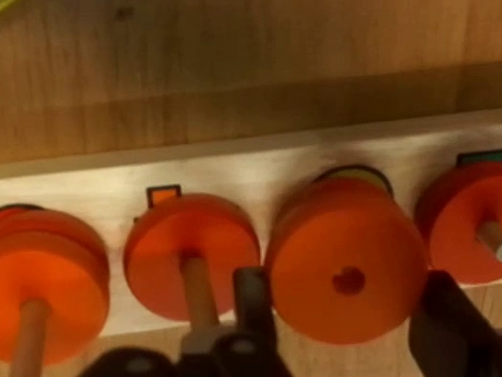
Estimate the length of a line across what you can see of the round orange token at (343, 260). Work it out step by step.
Physical size ≈ 3.5 cm
Endpoints: (270, 278), (421, 242)
Size in pixels = √((421 - 270)² + (278 - 242)²) = 155 px
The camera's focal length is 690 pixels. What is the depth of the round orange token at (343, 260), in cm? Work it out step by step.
Depth = focal length × physical size / size in pixels = 690 × 3.5 / 155 = 15.6 cm
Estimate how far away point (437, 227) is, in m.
0.182
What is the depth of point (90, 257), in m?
0.173
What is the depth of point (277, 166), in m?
0.181
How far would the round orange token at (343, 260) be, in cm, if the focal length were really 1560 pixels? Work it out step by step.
Depth = focal length × physical size / size in pixels = 1560 × 3.5 / 155 = 35.2 cm
